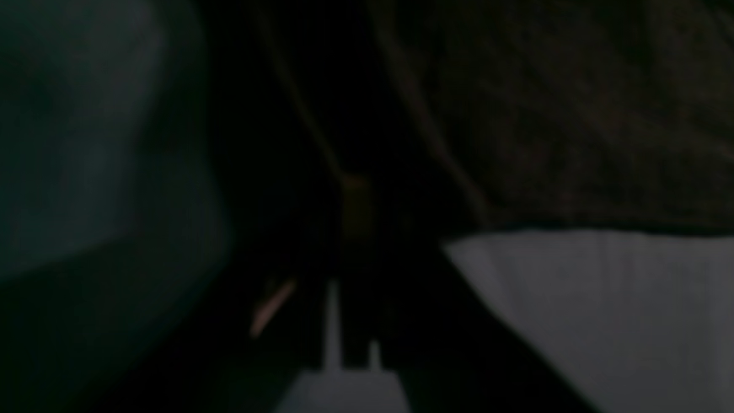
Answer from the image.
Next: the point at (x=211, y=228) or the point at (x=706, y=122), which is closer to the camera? The point at (x=211, y=228).
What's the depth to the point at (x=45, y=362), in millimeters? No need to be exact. Around 88 millimeters.
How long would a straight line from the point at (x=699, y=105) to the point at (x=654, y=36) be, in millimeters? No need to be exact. Around 47 millimeters.
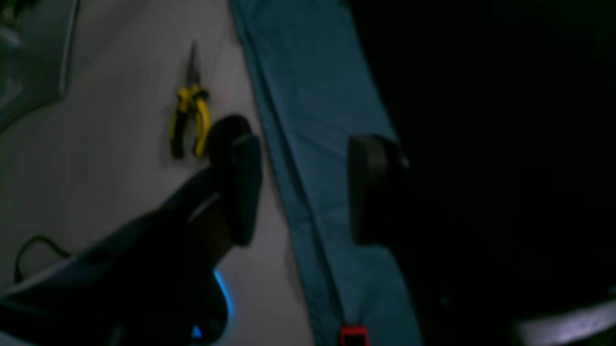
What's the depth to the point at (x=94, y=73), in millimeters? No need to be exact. Around 414 millimeters.
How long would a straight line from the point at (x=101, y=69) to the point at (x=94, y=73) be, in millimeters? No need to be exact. Around 15 millimeters.
